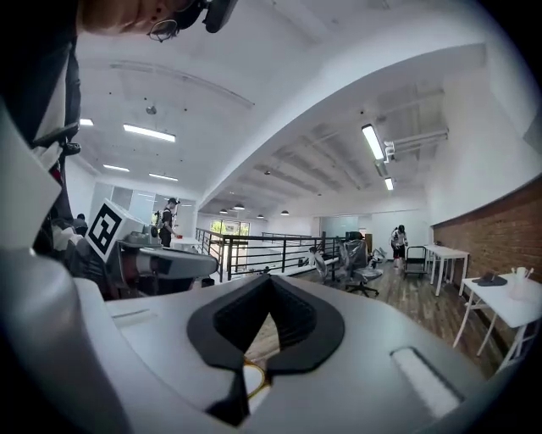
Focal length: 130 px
(1) Find the depth of the point at 329,141.
[1] 6.13 meters [2] 1.33 meters [3] 2.85 meters
Solution: 3
(2) Say the depth of the point at 246,231.
[1] 11.50 meters [2] 5.63 meters [3] 23.49 meters
Solution: 2
(3) What's the depth to the point at 295,102?
[1] 0.43 meters [2] 0.67 meters [3] 1.05 meters [4] 1.65 meters
Solution: 3
(4) Work out how far the point at 249,123 is from the camera's viewpoint.
[1] 2.08 meters [2] 3.48 meters
Solution: 1
(5) Which sits further from the lens, the point at 285,113 or the point at 308,274?
[1] the point at 308,274 [2] the point at 285,113
Solution: 1
(6) Work out how far the point at 219,125 is from the camera's viewpoint.
[1] 2.76 meters [2] 5.25 meters [3] 9.99 meters
Solution: 1
(7) How far from the point at 329,141 is the point at 246,231?
[1] 4.66 meters [2] 2.13 meters
Solution: 1
